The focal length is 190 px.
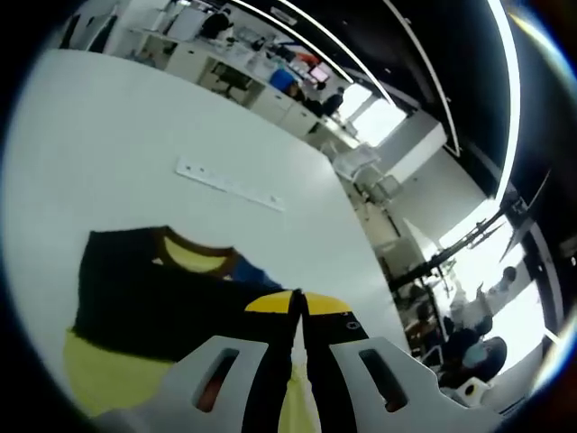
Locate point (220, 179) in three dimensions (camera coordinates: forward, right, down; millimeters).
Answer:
(417, -177, -74)

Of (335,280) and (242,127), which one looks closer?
(335,280)

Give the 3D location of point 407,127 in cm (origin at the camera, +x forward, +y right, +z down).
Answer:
(360.5, 258.8, -193.8)

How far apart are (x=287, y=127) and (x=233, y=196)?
2105mm

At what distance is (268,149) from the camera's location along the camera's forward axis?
2.232ft

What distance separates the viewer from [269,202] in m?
0.487

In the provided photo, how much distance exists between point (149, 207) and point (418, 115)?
4963 mm

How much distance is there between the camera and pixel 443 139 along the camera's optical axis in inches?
129.29

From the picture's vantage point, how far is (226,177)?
1.429ft

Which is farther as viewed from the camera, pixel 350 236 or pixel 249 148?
pixel 350 236

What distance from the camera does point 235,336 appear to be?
0.063 metres

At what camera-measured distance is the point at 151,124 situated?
348 mm

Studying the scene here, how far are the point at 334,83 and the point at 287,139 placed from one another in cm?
643.0

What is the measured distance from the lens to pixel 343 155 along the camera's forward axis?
2.139 metres

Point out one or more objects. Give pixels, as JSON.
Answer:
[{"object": "shirt", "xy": [135, 299]}]

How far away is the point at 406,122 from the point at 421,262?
3.592 m

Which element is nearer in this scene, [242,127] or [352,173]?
[242,127]

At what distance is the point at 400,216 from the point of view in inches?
175.02
